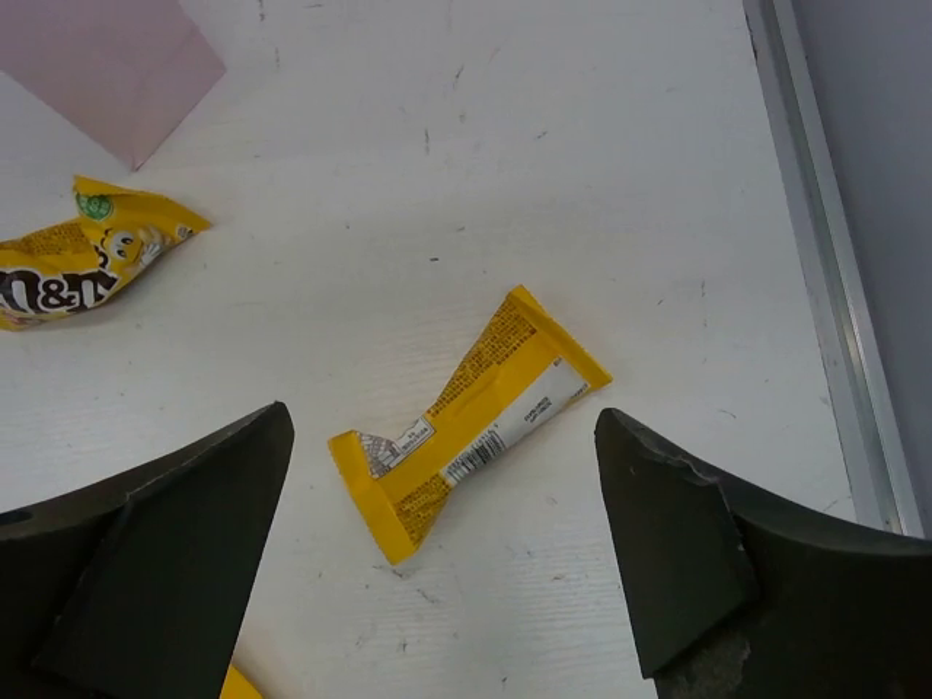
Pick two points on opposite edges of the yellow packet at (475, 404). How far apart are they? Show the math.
Actual span ~ 12.8 cm
Edges: (358, 507), (563, 329)
Apparent span = sqrt((563 - 358)**2 + (507 - 329)**2) = 271 px
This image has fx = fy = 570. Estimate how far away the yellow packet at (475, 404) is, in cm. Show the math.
Depth = focal length * actual span / apparent span = 570 * 12.8 / 271 = 26.9 cm
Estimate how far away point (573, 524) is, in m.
0.282
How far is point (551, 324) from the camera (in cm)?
27.5
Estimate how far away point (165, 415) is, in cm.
30.1
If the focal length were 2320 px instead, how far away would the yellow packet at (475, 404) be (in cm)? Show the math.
Depth = focal length * actual span / apparent span = 2320 * 12.8 / 271 = 109.6 cm
